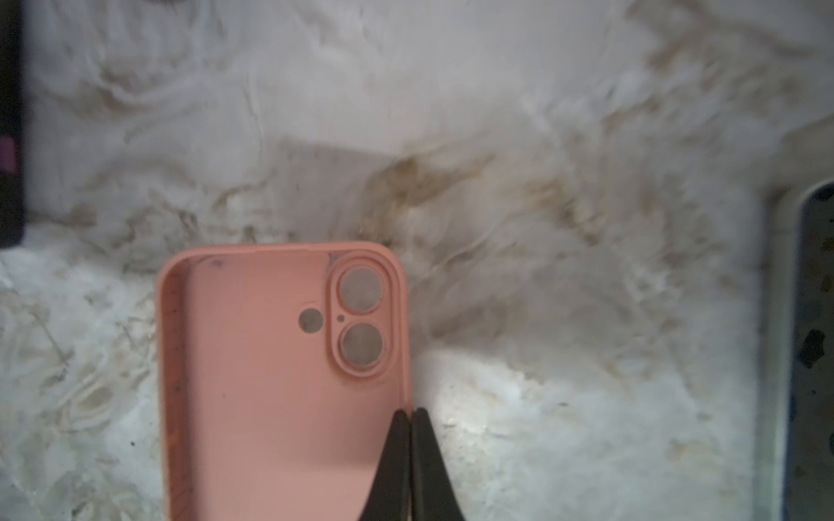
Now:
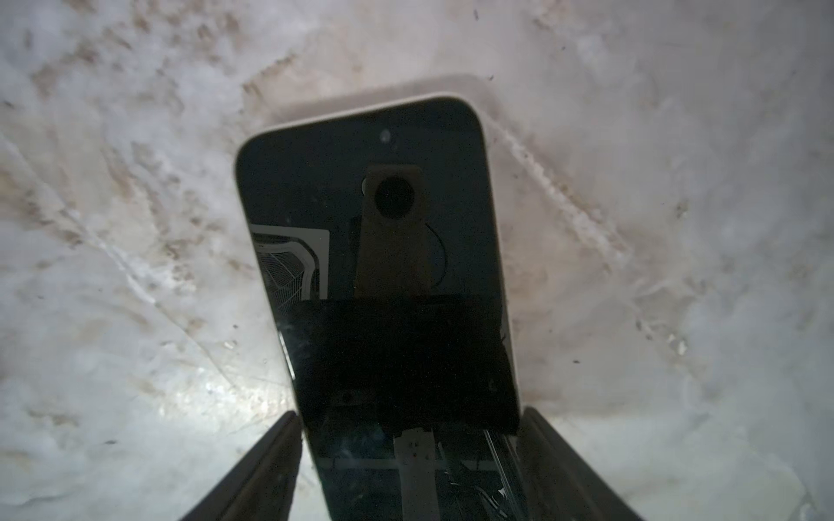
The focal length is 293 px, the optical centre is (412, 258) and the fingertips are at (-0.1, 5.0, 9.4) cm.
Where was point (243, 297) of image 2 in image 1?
[724, 309]
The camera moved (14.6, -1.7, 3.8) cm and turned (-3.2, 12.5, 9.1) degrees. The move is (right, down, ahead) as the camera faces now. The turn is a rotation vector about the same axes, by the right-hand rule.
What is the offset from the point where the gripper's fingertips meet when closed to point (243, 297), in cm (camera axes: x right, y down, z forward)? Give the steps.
Same point in image 1: (724, 309)
Lens distortion: small
Without the rotation = (724, 309) rotated by (3.2, -12.5, -9.1) degrees = (613, 248)
Shift in x = 613 - 243 = 370 px
Pixels from centre = 613 - 412 = 201 px
Depth = (focal length * move right - pixels from centre * move ahead) / shift = (293 * 14.6 - 201 * 3.8) / 370 = (4277.8 - 763.8) / 370 = 3514 / 370 = 9.5 cm
Right of the camera = (x - centre x) * depth / focal length = (243 - 412) * 9.5 / 293 = -5.5 cm
Down from the camera = (y - centre y) * depth / focal length = (297 - 258) * 9.5 / 293 = 1.3 cm
Offset = (right, down, depth) - fingertips = (-5.5, 1.3, 9.5) - (-0.1, 5.0, 9.4) = (-5.4, -3.7, 0.1) cm
Between the fingers? no
